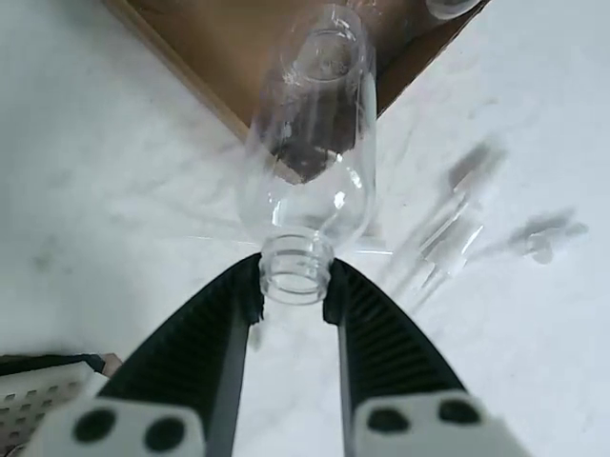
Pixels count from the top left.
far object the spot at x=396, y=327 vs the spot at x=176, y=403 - The spot at x=396, y=327.
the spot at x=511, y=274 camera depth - 13.5 inches.
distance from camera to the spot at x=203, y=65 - 10.2 inches.
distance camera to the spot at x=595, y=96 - 13.4 inches.
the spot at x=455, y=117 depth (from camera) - 12.3 inches.
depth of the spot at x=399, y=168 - 12.1 inches.
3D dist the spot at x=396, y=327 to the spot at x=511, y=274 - 10.7 inches.
